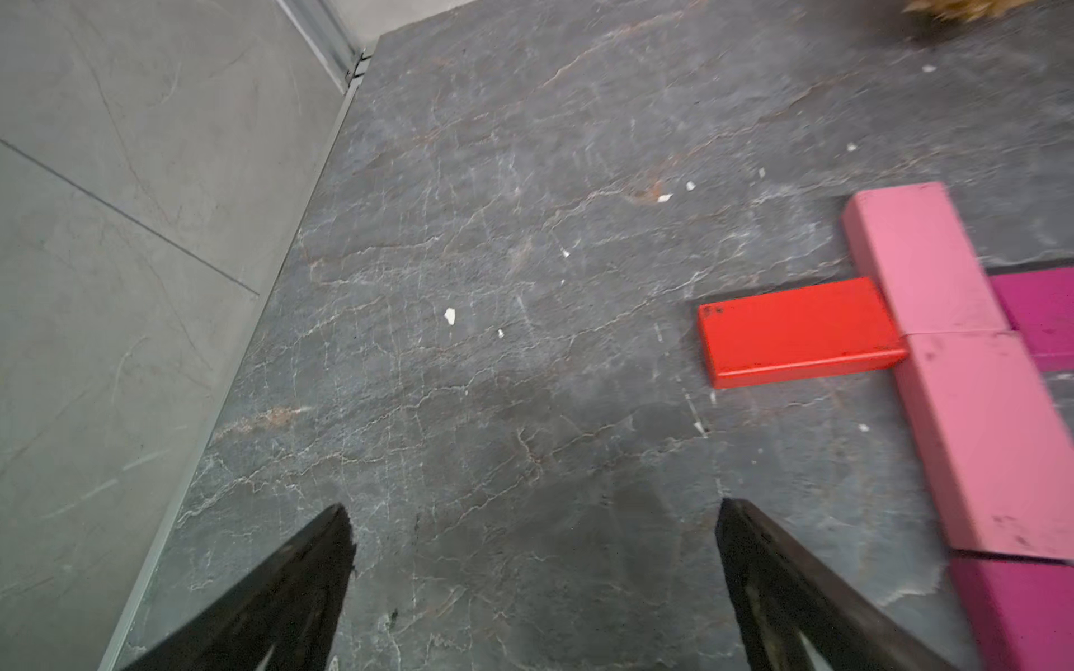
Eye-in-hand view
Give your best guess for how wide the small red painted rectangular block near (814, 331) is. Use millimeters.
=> 32 millimeters
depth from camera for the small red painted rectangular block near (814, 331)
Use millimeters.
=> 136 millimeters
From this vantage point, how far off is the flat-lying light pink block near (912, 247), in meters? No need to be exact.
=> 0.14 meters
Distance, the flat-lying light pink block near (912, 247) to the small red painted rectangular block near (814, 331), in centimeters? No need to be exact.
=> 5 centimeters
